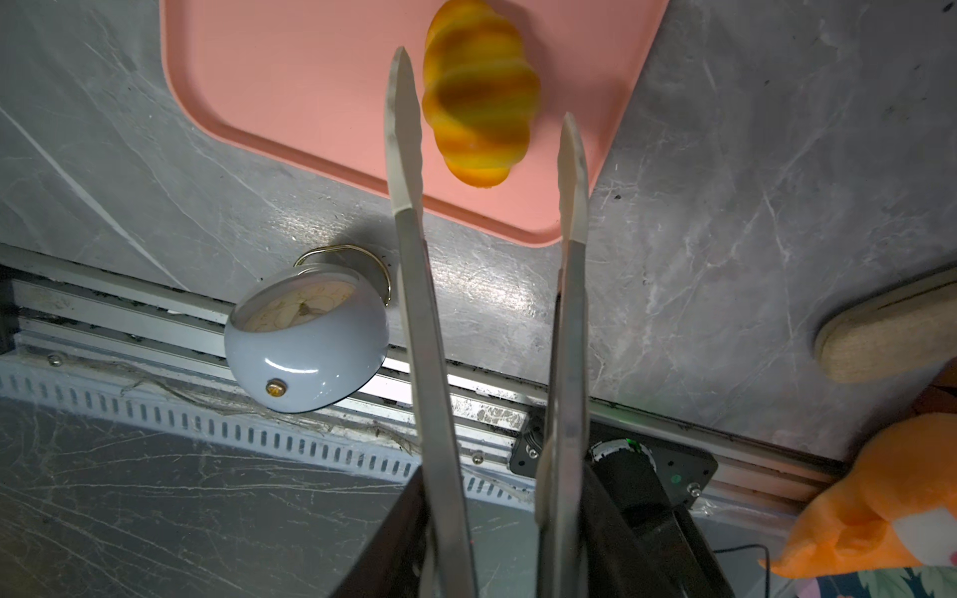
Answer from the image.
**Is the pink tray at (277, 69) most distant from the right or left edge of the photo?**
right

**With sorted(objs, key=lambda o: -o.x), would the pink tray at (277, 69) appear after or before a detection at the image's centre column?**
after

